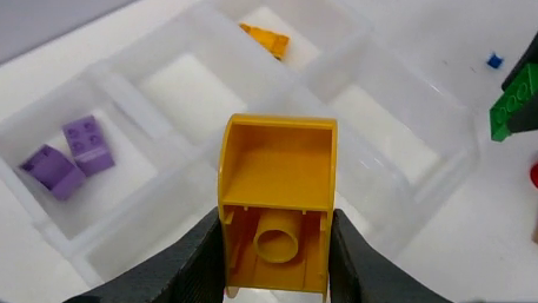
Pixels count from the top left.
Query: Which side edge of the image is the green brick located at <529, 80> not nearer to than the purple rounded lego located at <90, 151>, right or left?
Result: left
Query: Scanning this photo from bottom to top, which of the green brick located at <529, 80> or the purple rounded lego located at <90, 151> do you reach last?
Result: the green brick
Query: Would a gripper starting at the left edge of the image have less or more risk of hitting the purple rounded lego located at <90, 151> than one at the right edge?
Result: more
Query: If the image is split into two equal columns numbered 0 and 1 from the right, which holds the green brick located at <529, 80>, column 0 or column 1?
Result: column 0
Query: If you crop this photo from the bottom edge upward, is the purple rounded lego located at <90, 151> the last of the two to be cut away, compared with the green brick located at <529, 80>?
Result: no
